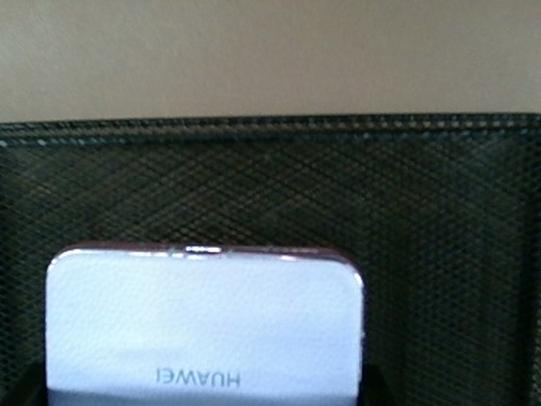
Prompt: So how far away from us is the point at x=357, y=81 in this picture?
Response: I'd say 238 mm.

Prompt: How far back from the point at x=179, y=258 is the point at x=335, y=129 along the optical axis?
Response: by 104 mm

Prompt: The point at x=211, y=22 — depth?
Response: Approximately 231 mm.

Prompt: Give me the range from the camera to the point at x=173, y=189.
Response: The point at x=173, y=189 sits about 242 mm away.

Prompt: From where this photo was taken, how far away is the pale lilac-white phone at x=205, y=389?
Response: 135 mm or so.

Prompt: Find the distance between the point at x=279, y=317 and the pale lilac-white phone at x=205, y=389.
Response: Somewhere around 25 mm.

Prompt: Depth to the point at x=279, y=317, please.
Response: About 133 mm from the camera.

